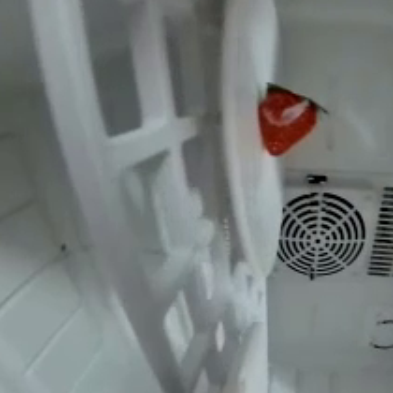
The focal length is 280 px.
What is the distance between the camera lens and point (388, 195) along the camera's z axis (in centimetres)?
19.2

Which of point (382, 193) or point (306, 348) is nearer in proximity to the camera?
point (382, 193)

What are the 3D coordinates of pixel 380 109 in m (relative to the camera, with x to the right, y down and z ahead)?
(0.121, -0.068, 0.178)

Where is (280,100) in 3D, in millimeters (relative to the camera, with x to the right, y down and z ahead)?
(40, -50, 144)

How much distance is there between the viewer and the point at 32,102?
257 mm

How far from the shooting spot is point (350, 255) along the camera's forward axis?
0.212 metres

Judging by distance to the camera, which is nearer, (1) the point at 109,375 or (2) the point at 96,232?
(2) the point at 96,232

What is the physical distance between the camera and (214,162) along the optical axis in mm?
95

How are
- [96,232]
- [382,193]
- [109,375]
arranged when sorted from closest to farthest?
[96,232] → [382,193] → [109,375]

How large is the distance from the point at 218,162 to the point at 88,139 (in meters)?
0.055

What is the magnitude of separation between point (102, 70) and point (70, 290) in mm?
208

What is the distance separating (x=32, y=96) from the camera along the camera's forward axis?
25.6 centimetres

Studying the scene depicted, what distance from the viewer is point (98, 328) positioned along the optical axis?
1.008 ft

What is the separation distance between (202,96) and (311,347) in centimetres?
28.9

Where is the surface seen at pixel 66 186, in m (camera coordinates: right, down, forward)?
(-0.127, -0.015, 0.284)

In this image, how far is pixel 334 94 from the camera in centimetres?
18.7

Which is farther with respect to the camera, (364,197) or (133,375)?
(133,375)

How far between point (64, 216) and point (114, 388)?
0.209 meters

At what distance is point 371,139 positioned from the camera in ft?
0.612

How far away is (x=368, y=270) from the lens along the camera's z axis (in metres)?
0.214

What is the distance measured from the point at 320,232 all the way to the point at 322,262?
3.0 cm

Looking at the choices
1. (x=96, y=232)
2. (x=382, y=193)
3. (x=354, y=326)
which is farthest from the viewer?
(x=354, y=326)

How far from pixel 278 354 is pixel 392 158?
23.8cm
